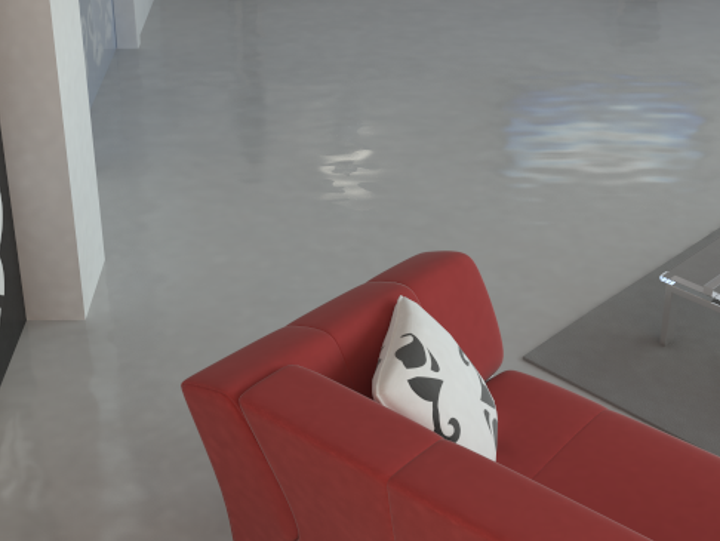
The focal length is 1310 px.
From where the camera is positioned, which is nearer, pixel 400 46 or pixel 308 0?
pixel 400 46

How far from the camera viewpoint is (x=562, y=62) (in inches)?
252

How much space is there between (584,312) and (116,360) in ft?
5.15

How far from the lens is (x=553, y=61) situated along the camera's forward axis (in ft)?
21.1

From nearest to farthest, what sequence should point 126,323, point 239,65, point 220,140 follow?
point 126,323 < point 220,140 < point 239,65

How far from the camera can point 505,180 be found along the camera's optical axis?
533cm

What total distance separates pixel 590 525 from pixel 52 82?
228cm

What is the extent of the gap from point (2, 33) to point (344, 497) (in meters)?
1.96

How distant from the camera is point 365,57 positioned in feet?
21.3

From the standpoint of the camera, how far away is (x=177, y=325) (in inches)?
174

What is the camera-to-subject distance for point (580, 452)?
10.6 ft

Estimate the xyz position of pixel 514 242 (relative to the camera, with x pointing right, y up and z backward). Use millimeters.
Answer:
(572, 106, -4900)

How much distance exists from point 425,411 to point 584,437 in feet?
1.70

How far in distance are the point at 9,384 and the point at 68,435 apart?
34 centimetres

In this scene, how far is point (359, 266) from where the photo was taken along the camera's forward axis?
4750 millimetres

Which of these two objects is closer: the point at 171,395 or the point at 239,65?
the point at 171,395

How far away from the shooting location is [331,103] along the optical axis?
6000mm

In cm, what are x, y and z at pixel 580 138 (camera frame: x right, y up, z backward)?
(95, 57, -566)

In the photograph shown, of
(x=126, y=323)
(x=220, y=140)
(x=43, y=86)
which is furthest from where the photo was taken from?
(x=220, y=140)

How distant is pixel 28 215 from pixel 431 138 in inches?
80.0

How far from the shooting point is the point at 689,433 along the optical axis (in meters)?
3.92

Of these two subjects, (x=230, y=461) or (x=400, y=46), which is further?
(x=400, y=46)

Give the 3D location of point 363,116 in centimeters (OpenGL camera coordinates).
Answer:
(2, 69, -587)
